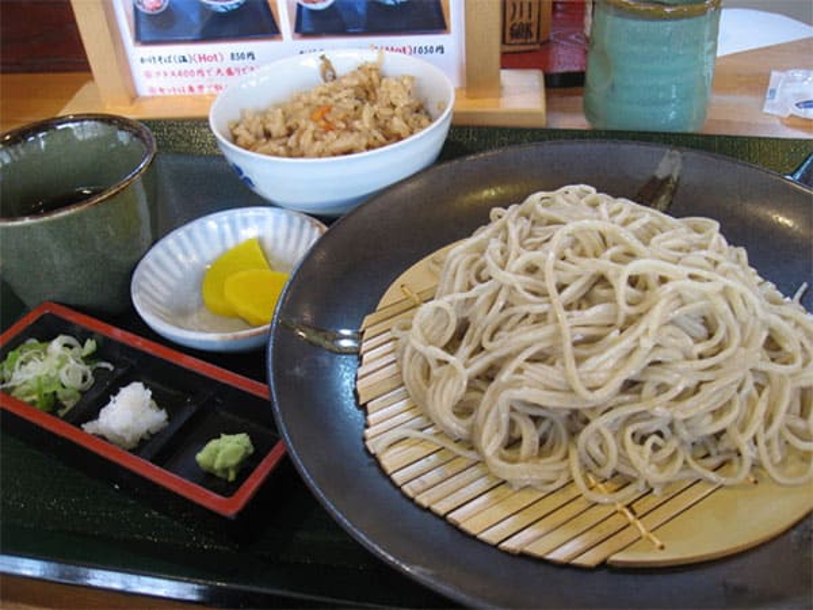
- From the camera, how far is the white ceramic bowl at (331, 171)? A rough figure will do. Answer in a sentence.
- Along the camera's viewing axis, the white ceramic bowl at (331, 171) is 53 cm out.
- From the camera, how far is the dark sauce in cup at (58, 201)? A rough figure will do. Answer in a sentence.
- Along the camera's viewing axis, the dark sauce in cup at (58, 201) is 54 cm out.
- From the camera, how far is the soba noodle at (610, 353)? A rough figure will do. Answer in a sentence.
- Along the camera's viewing axis, the soba noodle at (610, 353) is 42 cm out.
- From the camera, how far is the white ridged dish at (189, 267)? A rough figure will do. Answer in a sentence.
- Along the camera's viewing axis, the white ridged dish at (189, 267) is 54 cm out.
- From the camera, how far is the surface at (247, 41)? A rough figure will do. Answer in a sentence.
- Along the camera's viewing axis, the surface at (247, 41) is 62 cm out.
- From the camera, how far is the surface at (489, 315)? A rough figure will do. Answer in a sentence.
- Along the camera's viewing axis, the surface at (489, 315) is 45 cm out.
